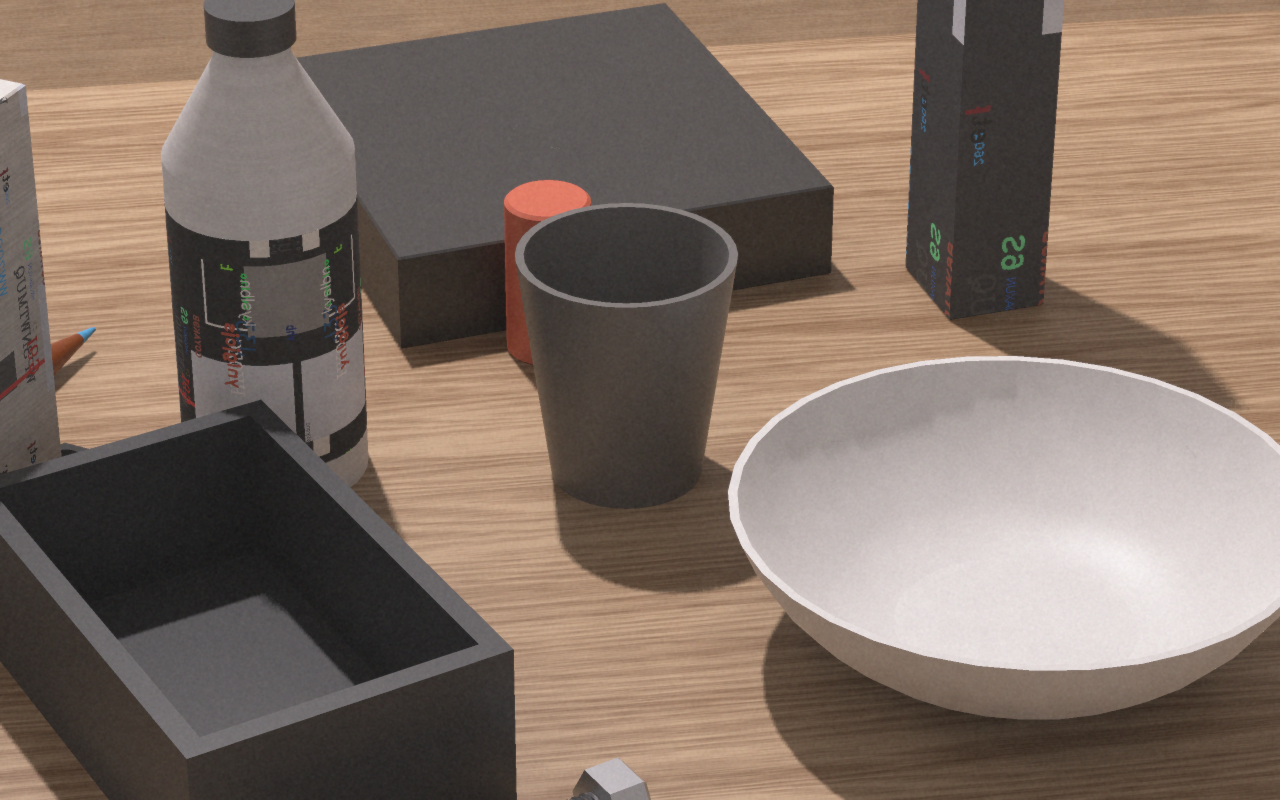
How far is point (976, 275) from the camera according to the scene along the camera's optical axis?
4.343 feet

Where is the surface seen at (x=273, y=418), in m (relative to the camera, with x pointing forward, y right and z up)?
(1.156, -0.122, -0.006)

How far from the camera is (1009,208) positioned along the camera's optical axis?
1.31 metres

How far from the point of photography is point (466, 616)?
1.05 m

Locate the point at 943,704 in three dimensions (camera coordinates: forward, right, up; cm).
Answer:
(107.6, 9.4, -9.4)

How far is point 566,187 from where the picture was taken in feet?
4.22

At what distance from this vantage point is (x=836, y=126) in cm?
147.7

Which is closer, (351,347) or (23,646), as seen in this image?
(23,646)

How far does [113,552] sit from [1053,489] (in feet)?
1.05

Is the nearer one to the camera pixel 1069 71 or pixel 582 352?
pixel 582 352

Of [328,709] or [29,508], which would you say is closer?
[328,709]

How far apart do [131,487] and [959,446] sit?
28.2cm

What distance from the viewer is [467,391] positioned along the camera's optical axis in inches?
50.54

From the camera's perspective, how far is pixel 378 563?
43.07 inches

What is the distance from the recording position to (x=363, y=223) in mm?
1332

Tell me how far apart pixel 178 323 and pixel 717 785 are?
0.26 meters

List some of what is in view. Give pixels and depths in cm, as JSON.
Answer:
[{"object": "cup", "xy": [626, 356], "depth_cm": 117.3}, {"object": "bottle", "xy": [266, 239], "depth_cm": 115.9}]

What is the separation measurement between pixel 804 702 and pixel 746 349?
0.23 metres
